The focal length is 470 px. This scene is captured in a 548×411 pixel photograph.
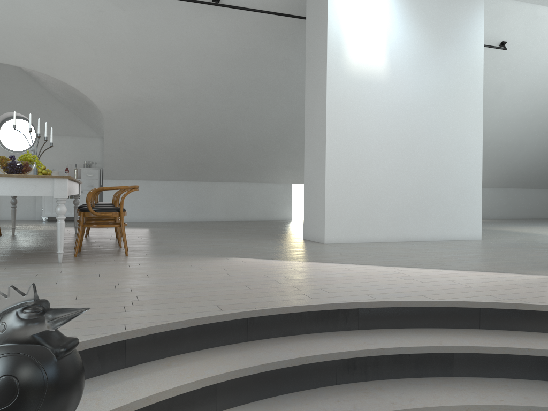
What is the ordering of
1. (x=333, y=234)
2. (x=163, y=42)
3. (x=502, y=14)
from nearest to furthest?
(x=333, y=234) → (x=163, y=42) → (x=502, y=14)

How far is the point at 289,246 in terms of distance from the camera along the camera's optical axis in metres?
5.95

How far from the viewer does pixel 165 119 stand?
908 cm

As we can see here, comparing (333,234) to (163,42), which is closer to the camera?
(333,234)

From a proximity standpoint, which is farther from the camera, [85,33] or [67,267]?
[85,33]

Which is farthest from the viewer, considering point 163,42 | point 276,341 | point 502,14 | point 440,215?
point 502,14

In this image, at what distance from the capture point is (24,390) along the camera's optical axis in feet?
4.15

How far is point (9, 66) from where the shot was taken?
9.07m

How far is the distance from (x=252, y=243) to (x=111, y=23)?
4.06 metres

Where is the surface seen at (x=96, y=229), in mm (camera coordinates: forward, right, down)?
(8081, -3031, 657)

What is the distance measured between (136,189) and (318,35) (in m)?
3.39

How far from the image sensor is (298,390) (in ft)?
7.94

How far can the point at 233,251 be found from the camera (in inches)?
210

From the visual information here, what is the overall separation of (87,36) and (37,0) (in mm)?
828

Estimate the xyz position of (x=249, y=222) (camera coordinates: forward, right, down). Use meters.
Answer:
(10.52, -0.55, 0.70)

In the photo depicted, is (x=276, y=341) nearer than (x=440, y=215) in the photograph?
Yes

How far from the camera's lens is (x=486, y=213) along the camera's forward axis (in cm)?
1379

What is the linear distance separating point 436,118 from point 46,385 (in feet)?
21.7

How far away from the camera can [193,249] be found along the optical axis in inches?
216

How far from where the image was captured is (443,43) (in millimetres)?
6996

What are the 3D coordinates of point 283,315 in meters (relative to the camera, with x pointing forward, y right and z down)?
(2.77, 0.05, 0.73)

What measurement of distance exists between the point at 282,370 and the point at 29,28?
6797 mm

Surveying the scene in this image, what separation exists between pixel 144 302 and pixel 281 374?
0.96 m
